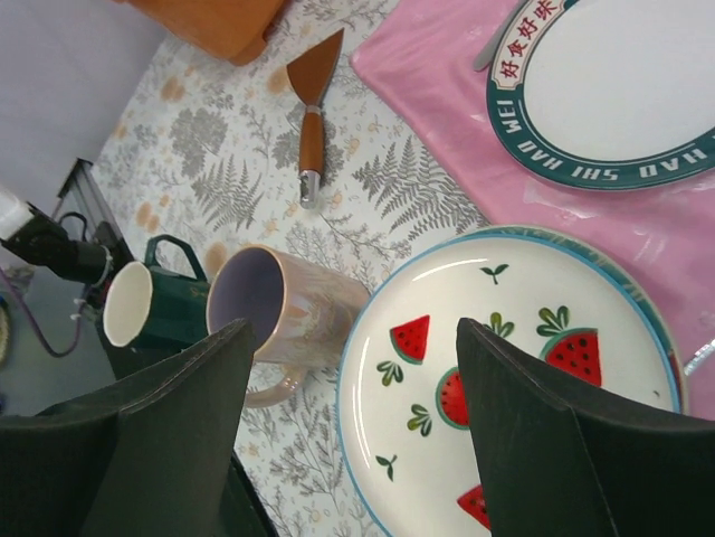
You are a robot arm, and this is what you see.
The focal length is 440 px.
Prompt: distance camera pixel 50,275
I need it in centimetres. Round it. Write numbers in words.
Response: Eighty-three centimetres.

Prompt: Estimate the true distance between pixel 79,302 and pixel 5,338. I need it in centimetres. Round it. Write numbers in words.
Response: Thirty-three centimetres.

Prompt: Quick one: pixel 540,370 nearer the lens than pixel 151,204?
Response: Yes.

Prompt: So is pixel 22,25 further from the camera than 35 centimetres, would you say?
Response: Yes.

